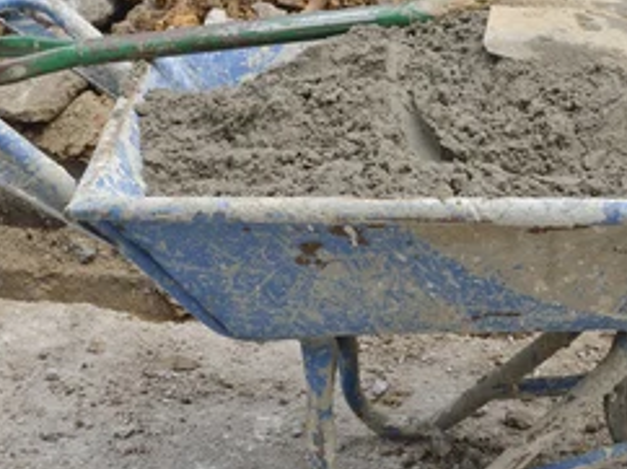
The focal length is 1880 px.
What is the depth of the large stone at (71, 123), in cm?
543.8
